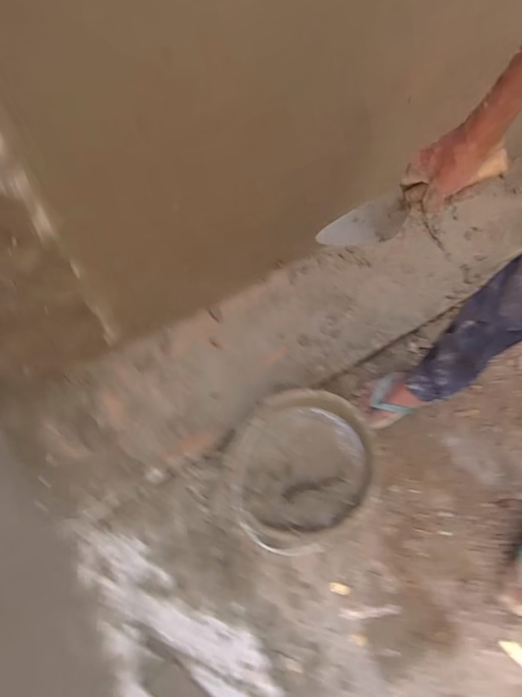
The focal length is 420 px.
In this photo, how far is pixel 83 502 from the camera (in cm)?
99.6

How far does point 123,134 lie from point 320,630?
1.064 metres

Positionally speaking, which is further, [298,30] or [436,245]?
[436,245]

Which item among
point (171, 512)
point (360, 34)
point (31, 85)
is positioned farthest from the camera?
point (171, 512)

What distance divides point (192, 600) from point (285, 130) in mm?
1063

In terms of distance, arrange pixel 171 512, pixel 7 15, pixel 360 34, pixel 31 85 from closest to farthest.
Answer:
pixel 7 15, pixel 31 85, pixel 360 34, pixel 171 512

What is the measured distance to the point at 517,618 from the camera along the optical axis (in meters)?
0.880

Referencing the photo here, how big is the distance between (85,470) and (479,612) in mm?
949

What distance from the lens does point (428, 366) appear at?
39.27 inches

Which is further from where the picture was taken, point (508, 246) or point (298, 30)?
point (508, 246)

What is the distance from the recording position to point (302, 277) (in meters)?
1.231

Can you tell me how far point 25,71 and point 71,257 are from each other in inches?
13.01

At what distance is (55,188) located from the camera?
2.257ft

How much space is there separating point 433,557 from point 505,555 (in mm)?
156

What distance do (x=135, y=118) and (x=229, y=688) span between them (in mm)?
1091

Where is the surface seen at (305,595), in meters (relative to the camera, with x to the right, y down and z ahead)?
(0.099, 0.547, 0.923)

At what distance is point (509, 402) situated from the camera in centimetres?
108.2

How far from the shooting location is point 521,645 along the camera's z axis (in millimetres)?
858

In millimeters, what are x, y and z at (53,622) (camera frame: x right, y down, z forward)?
(-436, 576, 876)

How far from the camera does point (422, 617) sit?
0.897 metres

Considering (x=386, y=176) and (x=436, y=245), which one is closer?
(x=386, y=176)

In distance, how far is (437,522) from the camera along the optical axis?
3.208 ft

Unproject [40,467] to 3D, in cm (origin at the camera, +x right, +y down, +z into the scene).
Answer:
(-53.2, 28.6, 100.3)
